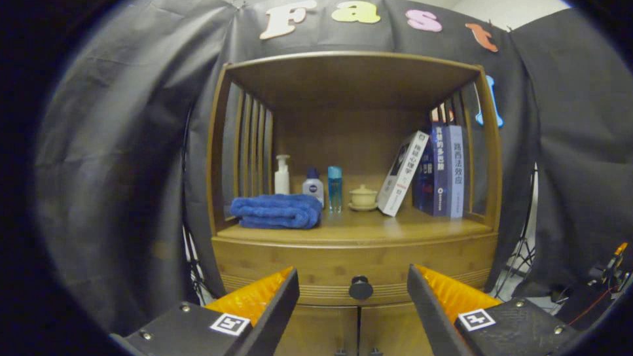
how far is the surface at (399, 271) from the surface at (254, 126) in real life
Approximately 52.7 centimetres.
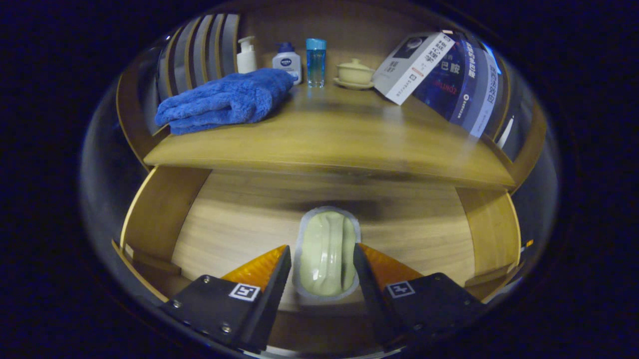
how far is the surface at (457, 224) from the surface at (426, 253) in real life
Approximately 9.7 centimetres.
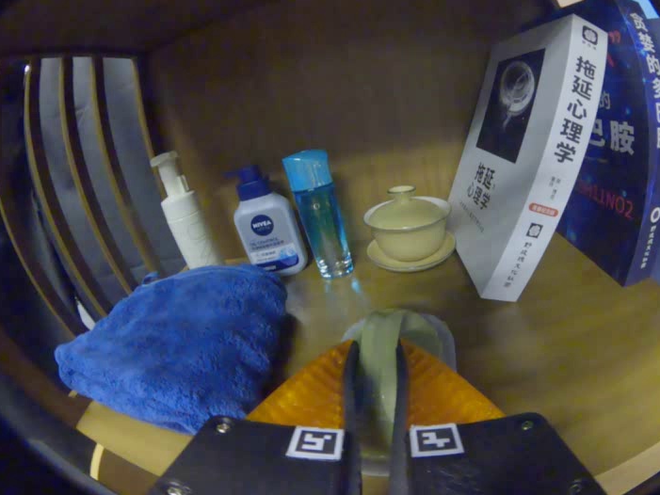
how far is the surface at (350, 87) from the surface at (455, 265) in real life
Approximately 25.0 centimetres.
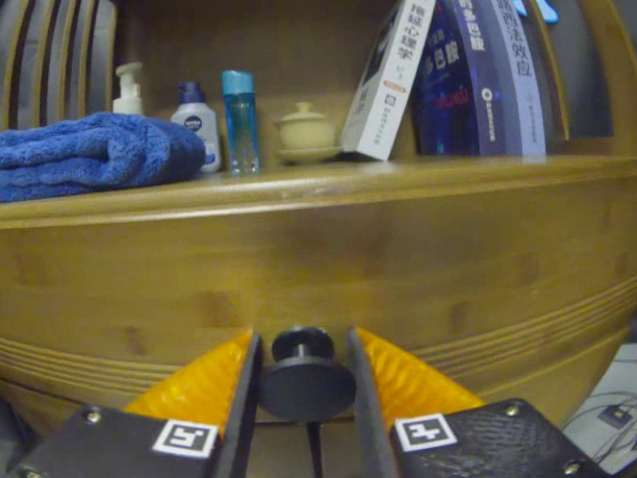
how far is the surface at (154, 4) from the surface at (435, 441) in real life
Approximately 67.1 centimetres.
